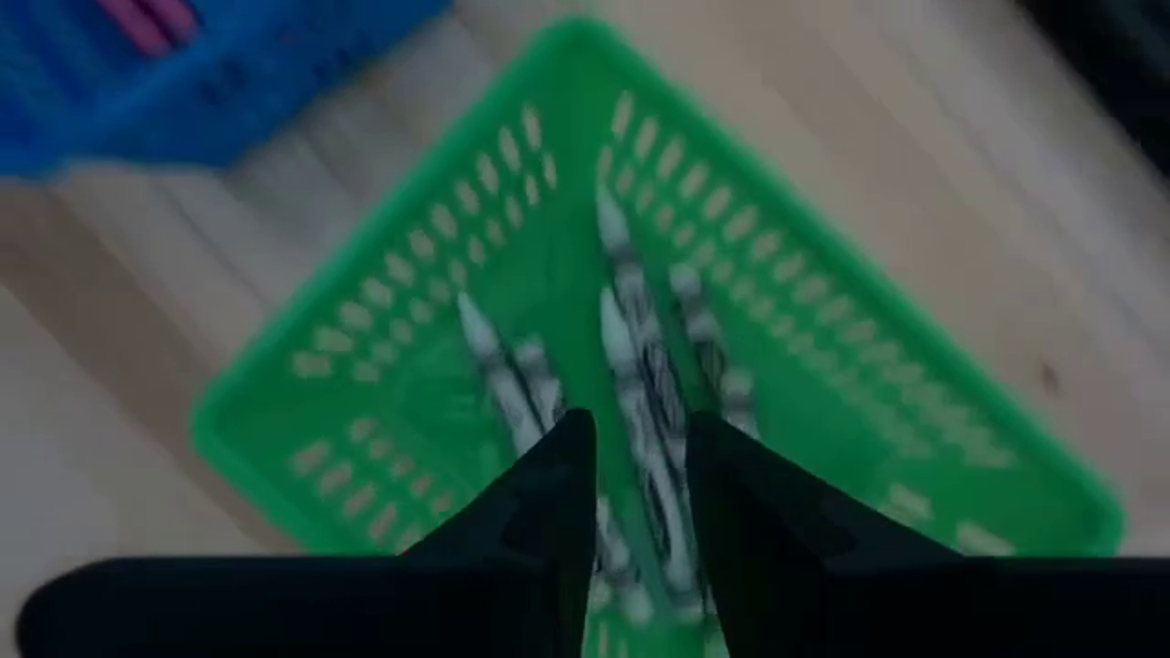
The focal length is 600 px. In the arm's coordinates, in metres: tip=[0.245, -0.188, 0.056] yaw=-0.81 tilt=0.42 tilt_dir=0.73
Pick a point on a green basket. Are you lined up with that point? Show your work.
Green basket: at (342, 412)
Where the gripper would land: (624, 413)
Gap right in the picture ~ -0.070 m
Gap up in the picture ~ 0.000 m
Picture right, in the arm's axes = (cos(yaw), sin(yaw)) = (cos(-0.81), sin(-0.81)) = (0.689, -0.724)
Picture up, in the arm's axes = (-sin(yaw), cos(yaw)) = (0.724, 0.689)
Move = gap right * picture right + gap up * picture up = -0.070 * (0.689, -0.724) + 0.000 * (0.724, 0.689) = (-0.048, 0.051) m
New position = tip + move = (0.245, -0.188) + (-0.048, 0.051) = (0.197, -0.137) m
Distance to move = sqrt((-0.048)**2 + 0.051**2) = 0.070 m
Lined up (within 0.02 m)? 0.070 >= 0.02, so no
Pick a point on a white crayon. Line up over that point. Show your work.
White crayon: at (664, 509)
Where the gripper would land: (624, 413)
Gap right in the picture ~ 0.011 m
Gap up in the picture ~ -0.026 m
Picture right, in the arm's axes = (cos(yaw), sin(yaw)) = (cos(-0.81), sin(-0.81)) = (0.689, -0.724)
Picture up, in the arm's axes = (-sin(yaw), cos(yaw)) = (0.724, 0.689)
Move = gap right * picture right + gap up * picture up = 0.011 * (0.689, -0.724) + (-0.026) * (0.724, 0.689) = (-0.011, -0.026) m
New position = tip + move = (0.245, -0.188) + (-0.011, -0.026) = (0.234, -0.214) m
Distance to move = sqrt((-0.011)**2 + (-0.026)**2) = 0.028 m
Lined up before moving (within 0.02 m)? 0.028 >= 0.02, so no
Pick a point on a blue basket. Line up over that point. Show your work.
Blue basket: at (86, 70)
Where the gripper would land: (624, 413)
Gap right in the picture ~ -0.134 m
Gap up in the picture ~ 0.084 m
Picture right, in the arm's axes = (cos(yaw), sin(yaw)) = (cos(-0.81), sin(-0.81)) = (0.689, -0.724)
Picture up, in the arm's axes = (-sin(yaw), cos(yaw)) = (0.724, 0.689)
Move = gap right * picture right + gap up * picture up = -0.134 * (0.689, -0.724) + 0.084 * (0.724, 0.689) = (-0.032, 0.155) m
New position = tip + move = (0.245, -0.188) + (-0.032, 0.155) = (0.213, -0.033) m
Distance to move = sqrt((-0.032)**2 + 0.155**2) = 0.158 m
Lined up before moving (within 0.02 m)? 0.158 >= 0.02, so no
